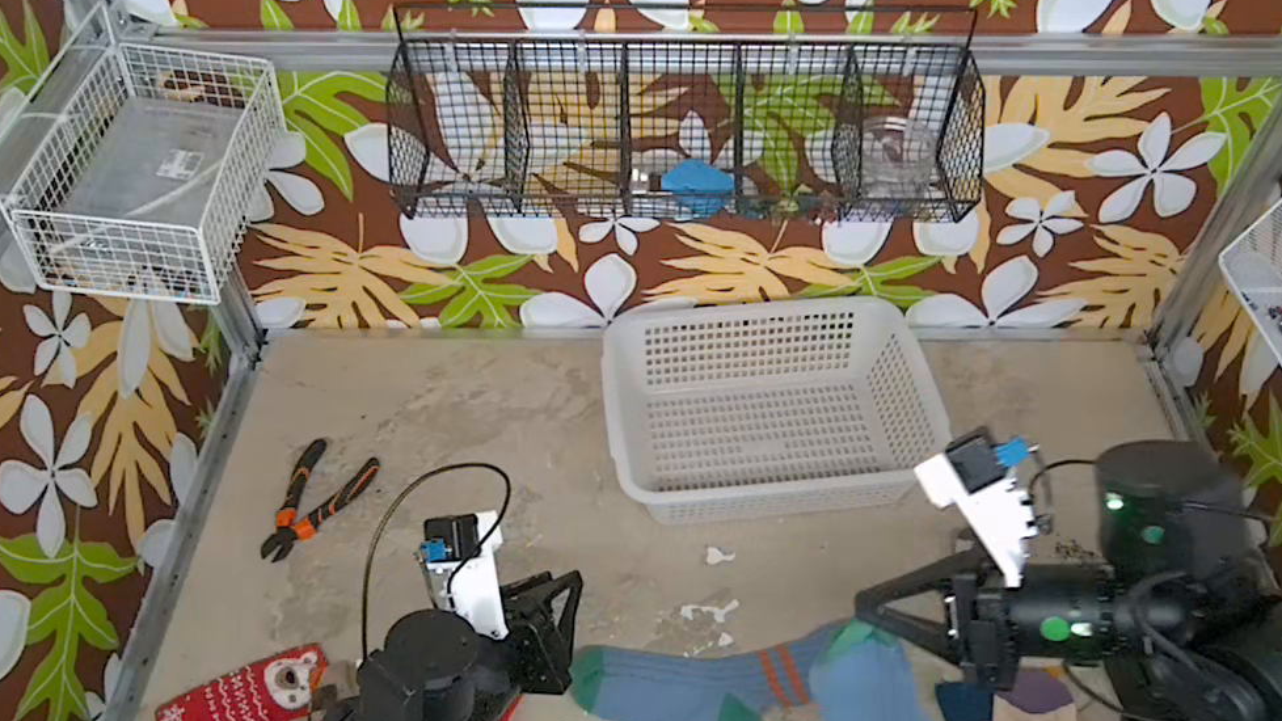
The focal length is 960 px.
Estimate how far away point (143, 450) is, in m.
1.033
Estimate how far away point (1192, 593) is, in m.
0.497
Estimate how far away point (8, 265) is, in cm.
81.1
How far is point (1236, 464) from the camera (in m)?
1.136
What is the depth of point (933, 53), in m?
0.930
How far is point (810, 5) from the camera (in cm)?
93.1
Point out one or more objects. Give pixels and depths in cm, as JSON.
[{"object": "orange black cutting pliers", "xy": [292, 519], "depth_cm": 104.3}]
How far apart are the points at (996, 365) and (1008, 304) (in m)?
0.097
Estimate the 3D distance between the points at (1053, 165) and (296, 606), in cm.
94.7
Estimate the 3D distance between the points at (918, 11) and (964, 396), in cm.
45.1
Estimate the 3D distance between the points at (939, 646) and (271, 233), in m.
0.912
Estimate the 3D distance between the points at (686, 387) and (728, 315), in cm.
12.6
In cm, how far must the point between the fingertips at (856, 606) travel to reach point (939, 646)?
6.1
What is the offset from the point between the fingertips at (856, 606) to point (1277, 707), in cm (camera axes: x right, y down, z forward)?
16.3, 1.5, -18.0
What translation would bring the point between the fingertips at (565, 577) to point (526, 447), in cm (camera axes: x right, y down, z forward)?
-7.9, -9.9, 34.6
